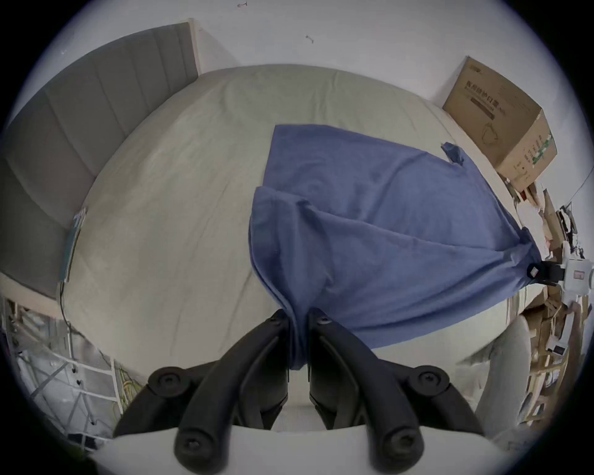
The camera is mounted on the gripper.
1. Could you estimate how far the spot at pixel 233,245 is from the camera (cm)? Reply in plain English.
Looks like 18.2 cm.
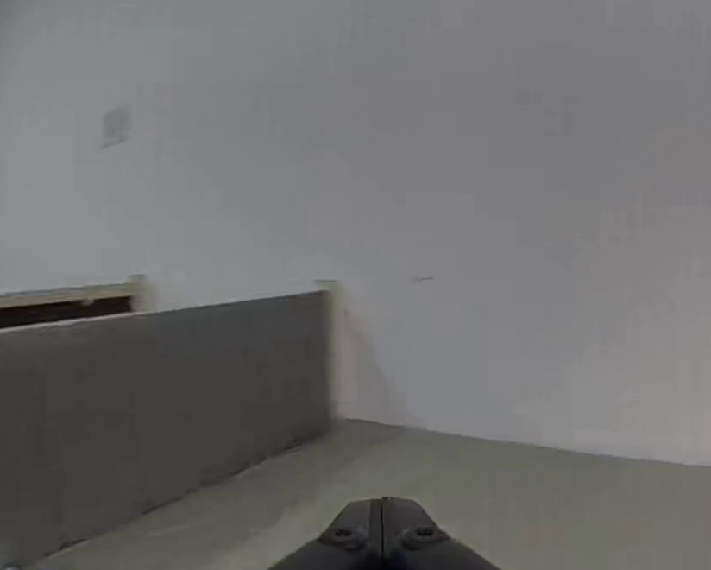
2. Could you estimate how far the spot at pixel 85,442 is from the camera (cm)? Reply in plain English.
Looks like 68.9 cm.
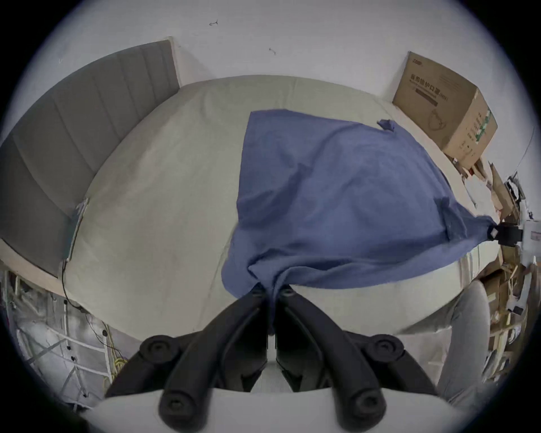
3. Could you estimate how far the spot at pixel 178,311 is from the camera (cm)? Reply in plain English.
Looks like 14.9 cm.
